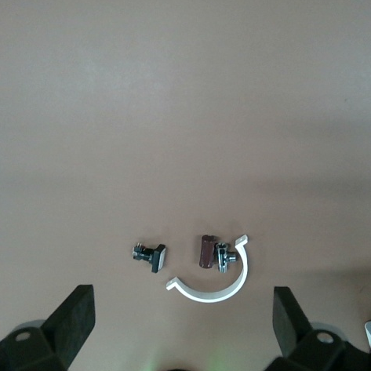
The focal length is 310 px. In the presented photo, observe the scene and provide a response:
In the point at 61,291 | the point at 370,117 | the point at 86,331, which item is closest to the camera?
the point at 86,331

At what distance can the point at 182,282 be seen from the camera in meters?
0.648

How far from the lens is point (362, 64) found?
0.493 m

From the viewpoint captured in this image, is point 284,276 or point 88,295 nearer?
point 88,295

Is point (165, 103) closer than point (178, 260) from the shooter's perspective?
Yes

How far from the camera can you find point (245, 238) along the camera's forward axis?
1.943ft

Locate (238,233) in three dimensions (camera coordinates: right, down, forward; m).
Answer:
(0.107, 0.096, 0.603)

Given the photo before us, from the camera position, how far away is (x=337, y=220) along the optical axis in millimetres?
570

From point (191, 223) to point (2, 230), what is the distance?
40.9cm

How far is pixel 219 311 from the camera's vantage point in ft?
2.158

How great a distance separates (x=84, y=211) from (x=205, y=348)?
410mm

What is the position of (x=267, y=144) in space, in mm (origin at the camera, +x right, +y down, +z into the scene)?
(149, -74, 549)

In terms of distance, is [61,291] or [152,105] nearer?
[152,105]

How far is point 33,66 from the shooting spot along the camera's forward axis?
1.853 feet

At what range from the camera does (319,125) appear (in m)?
0.528

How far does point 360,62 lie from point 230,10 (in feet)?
0.773

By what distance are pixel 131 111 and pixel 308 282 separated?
19.28 inches

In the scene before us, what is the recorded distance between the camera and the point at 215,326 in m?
0.670

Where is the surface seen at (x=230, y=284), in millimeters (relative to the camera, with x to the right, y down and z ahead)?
(95, 209, 636)

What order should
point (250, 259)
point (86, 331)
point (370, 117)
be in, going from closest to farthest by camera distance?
point (86, 331)
point (370, 117)
point (250, 259)

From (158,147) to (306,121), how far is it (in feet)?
0.897

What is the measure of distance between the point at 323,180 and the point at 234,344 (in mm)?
419

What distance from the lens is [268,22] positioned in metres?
0.495
